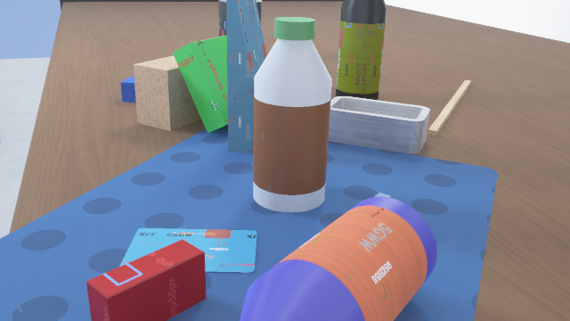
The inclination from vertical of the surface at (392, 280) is 29 degrees.
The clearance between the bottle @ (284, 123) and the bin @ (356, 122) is 11.6 cm.
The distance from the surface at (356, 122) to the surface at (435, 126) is 11.7 cm.
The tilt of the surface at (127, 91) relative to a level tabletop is 90 degrees.
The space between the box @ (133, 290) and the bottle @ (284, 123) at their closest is 11.5 cm.
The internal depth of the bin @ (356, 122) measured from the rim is 2.7 cm.
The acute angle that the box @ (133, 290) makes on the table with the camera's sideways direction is 47 degrees.
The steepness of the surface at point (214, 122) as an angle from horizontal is 90 degrees.
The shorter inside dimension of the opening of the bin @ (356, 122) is 4.6 cm.
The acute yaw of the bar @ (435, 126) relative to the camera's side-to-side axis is 65 degrees.
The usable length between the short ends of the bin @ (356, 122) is 9.2 cm.
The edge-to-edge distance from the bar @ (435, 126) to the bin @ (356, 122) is 1.4 cm.
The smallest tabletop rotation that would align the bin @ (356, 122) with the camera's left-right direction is 22 degrees.
